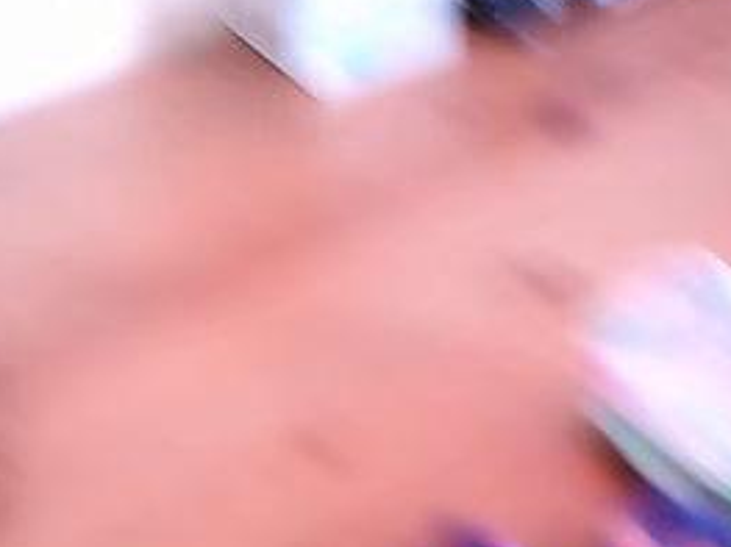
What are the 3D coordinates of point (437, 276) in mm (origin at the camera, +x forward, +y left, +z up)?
(590, -34, -1)

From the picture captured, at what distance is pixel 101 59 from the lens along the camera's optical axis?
0.754m

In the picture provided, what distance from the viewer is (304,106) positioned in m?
0.715

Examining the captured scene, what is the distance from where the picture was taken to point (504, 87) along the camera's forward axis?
72.7 cm

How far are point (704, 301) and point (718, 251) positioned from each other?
0.442 ft

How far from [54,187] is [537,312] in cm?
26.2

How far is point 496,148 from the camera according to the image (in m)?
0.676

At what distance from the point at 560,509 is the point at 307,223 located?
0.217 m

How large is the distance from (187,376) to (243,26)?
28.6 centimetres

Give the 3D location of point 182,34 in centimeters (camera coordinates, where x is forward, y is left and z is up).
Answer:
(77.9, 11.2, 14.5)

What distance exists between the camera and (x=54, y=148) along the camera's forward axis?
0.686 meters

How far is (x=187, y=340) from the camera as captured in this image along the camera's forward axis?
0.558 m

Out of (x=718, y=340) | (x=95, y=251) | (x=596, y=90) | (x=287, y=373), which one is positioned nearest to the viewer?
(x=718, y=340)

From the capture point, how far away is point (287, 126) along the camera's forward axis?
0.699 meters

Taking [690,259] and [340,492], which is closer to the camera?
[340,492]

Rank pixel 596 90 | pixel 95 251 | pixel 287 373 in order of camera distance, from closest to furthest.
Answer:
1. pixel 287 373
2. pixel 95 251
3. pixel 596 90

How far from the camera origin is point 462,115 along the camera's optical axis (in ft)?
2.316

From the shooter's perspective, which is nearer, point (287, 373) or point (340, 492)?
point (340, 492)

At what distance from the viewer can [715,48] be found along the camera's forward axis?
2.491ft

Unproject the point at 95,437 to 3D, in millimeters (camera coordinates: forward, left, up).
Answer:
(512, 110, -67)

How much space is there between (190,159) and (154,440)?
21.0cm

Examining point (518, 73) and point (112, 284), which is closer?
point (112, 284)

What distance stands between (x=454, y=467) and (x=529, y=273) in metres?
0.131
